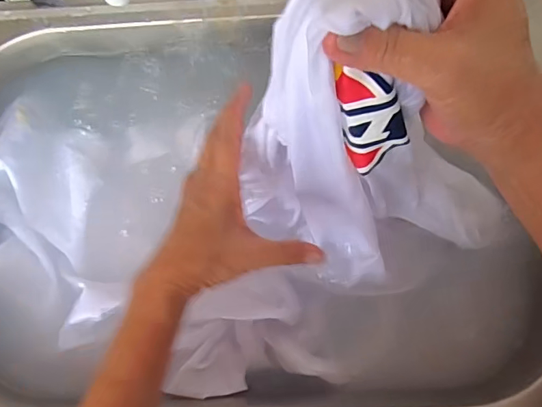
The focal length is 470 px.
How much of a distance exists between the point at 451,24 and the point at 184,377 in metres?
0.351

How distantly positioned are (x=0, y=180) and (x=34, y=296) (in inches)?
4.65

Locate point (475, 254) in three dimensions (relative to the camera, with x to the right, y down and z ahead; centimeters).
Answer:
(19.5, 4.9, 44.8)

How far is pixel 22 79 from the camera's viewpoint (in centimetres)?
47.2

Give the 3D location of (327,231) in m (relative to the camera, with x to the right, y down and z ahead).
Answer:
(0.051, 0.026, 0.425)

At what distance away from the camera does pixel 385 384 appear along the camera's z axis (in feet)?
1.498

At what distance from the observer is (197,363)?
42.4 centimetres

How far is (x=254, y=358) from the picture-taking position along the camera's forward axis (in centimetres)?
43.4

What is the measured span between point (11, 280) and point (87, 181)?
0.118m

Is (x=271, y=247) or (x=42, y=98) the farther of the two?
(x=42, y=98)

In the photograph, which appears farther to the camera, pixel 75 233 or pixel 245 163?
pixel 75 233

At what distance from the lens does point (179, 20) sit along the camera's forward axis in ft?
1.459

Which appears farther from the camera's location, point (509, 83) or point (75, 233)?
point (75, 233)

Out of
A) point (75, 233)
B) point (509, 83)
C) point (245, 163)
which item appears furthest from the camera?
point (75, 233)

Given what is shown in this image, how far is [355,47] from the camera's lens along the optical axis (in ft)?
0.620

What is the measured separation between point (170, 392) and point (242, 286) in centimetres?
11.2

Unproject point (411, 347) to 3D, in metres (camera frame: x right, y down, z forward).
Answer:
(0.138, 0.142, 0.459)

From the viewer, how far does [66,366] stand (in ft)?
1.406

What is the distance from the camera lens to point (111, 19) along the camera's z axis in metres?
0.450

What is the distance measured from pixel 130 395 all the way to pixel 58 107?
305 millimetres

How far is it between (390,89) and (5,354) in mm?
408

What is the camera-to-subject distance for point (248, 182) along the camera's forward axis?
42.6 centimetres

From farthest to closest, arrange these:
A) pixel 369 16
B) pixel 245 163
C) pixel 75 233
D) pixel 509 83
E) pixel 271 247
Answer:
pixel 75 233, pixel 245 163, pixel 271 247, pixel 509 83, pixel 369 16
